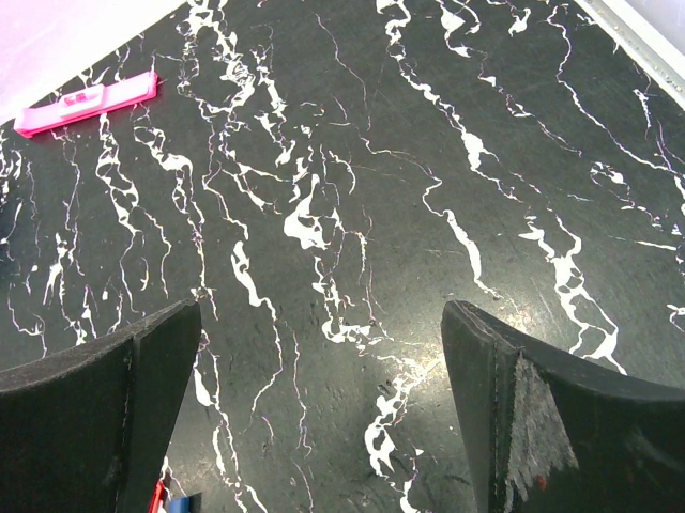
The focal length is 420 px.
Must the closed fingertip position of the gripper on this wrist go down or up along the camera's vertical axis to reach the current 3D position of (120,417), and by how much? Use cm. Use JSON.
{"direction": "down", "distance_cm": 1.8}

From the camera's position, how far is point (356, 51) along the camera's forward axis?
32.8 cm

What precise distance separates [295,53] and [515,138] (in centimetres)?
19.3

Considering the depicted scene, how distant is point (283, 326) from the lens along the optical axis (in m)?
0.278

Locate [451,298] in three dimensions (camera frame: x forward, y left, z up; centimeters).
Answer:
(25.1, -6.4, -2.3)

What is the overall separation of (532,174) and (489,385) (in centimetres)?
19.2

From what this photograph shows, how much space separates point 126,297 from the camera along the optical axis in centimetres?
32.5

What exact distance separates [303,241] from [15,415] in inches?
9.26

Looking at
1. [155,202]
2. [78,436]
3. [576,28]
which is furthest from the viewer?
[155,202]

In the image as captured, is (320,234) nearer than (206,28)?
Yes

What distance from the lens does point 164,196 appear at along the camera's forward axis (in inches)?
13.56

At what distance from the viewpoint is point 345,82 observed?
1.058 feet

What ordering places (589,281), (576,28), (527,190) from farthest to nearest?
1. (576,28)
2. (527,190)
3. (589,281)

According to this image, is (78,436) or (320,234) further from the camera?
(320,234)

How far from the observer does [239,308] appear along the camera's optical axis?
292mm

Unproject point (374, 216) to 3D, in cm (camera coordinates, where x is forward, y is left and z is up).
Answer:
(28.2, -2.1, 2.9)

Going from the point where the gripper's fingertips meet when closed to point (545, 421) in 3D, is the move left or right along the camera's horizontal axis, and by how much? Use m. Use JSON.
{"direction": "right", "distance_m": 0.046}

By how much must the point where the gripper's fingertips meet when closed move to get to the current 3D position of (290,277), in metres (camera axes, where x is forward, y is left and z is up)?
(0.138, 0.028, 0.005)

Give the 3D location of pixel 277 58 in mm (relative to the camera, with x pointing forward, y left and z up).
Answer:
(352, 55, 170)

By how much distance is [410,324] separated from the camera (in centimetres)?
25.3

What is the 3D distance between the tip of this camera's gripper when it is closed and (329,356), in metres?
0.121

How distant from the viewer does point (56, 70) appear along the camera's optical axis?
433 millimetres

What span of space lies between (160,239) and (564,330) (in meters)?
0.290

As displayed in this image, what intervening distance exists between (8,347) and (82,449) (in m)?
0.357

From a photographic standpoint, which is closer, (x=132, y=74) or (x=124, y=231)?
(x=124, y=231)

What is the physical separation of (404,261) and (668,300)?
0.142 m

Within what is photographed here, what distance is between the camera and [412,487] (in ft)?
0.745
